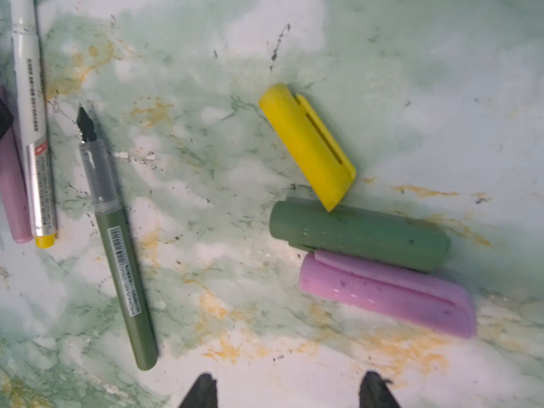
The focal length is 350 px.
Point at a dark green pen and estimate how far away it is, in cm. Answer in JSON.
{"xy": [109, 212], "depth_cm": 16.2}
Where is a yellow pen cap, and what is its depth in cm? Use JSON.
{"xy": [329, 172], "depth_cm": 11.3}
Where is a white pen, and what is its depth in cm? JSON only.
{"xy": [35, 154], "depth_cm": 17.3}
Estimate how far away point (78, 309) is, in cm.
20.6
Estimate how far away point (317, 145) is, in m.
0.11
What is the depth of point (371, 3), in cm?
10.6
